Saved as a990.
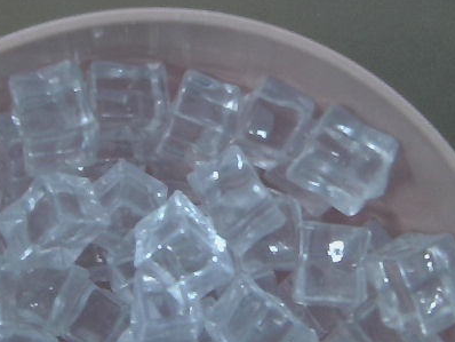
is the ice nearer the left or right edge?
Right
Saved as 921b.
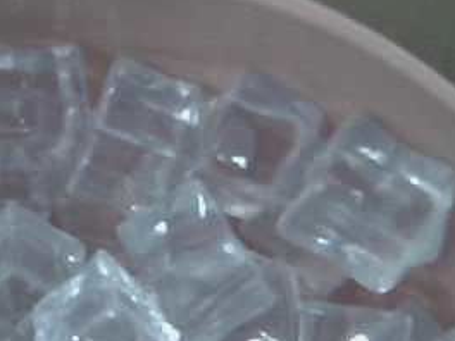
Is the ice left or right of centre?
Right
